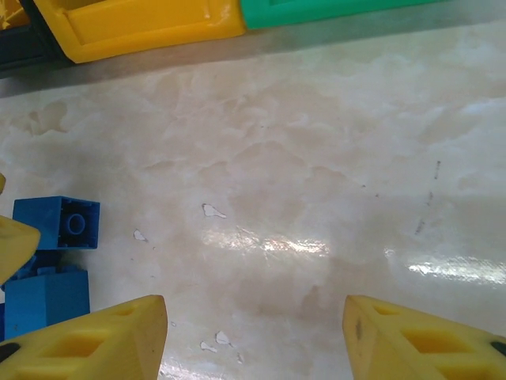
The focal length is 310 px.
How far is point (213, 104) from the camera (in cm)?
19.9
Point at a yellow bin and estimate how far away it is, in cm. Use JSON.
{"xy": [92, 29], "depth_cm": 18.6}
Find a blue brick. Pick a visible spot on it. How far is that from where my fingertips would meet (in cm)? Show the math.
Where the fingertips would meet: pixel (255, 311), depth ~ 9.3 cm
Blue brick: pixel (66, 221), depth ~ 18.7 cm
Ahead = object depth - fingertip depth = 18.7 - 9.3 = 9.4 cm
Right of the fingertips ~ -11.4 cm
Down from the fingertips ~ -1.8 cm
Total distance = sqrt(ahead**2 + right**2 + down**2) = sqrt(9.4**2 + (-11.4)**2 + (-1.8)**2) = 14.9 cm
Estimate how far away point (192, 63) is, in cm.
20.9
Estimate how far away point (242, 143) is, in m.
0.189
